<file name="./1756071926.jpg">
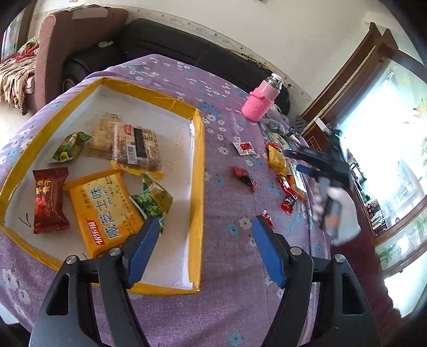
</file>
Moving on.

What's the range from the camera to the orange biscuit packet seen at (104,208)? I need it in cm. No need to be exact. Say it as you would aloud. Fourteen centimetres
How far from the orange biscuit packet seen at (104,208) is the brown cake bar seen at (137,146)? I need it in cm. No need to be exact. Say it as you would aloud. Ten centimetres
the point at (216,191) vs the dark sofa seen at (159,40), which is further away The dark sofa seen at (159,40)
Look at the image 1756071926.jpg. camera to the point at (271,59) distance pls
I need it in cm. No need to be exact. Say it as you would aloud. One hundred thirty-two centimetres
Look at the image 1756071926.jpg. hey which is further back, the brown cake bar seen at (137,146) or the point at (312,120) The point at (312,120)
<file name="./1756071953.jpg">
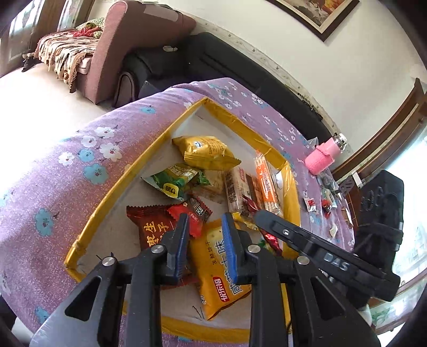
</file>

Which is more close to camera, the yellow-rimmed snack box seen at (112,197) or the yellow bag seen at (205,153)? The yellow-rimmed snack box
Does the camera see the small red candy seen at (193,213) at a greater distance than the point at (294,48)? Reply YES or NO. NO
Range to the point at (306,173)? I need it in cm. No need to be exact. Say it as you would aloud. Forty-six centimetres
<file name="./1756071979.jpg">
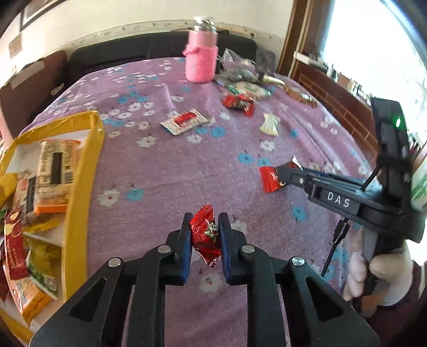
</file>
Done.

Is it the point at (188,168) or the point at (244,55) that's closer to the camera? The point at (188,168)
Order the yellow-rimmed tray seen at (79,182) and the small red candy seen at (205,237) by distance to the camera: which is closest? The small red candy
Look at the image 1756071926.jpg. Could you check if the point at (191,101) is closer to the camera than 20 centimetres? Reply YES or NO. NO
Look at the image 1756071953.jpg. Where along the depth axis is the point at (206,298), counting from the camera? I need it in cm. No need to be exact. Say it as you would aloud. Twelve centimetres
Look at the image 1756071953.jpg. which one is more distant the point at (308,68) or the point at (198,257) The point at (308,68)
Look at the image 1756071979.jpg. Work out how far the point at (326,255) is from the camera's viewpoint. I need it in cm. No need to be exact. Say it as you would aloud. Fourteen centimetres
